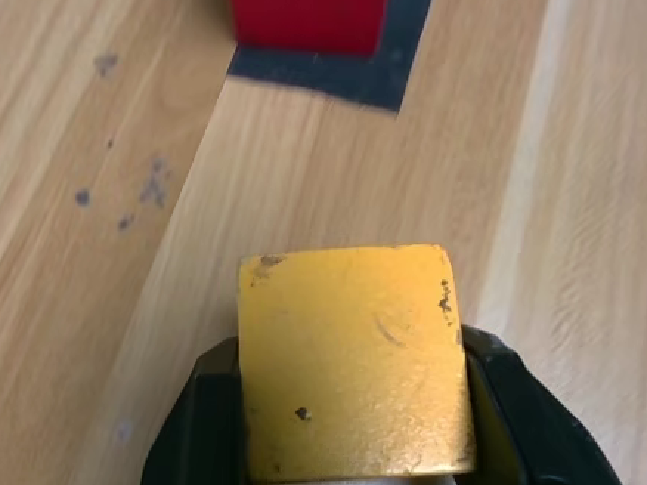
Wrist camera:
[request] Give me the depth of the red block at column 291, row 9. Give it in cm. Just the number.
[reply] 15.3
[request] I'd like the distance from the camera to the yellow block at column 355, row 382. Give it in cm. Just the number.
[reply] 10.0
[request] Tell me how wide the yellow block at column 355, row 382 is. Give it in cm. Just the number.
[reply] 3.9
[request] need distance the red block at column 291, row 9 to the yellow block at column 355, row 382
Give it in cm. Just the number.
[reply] 10.7
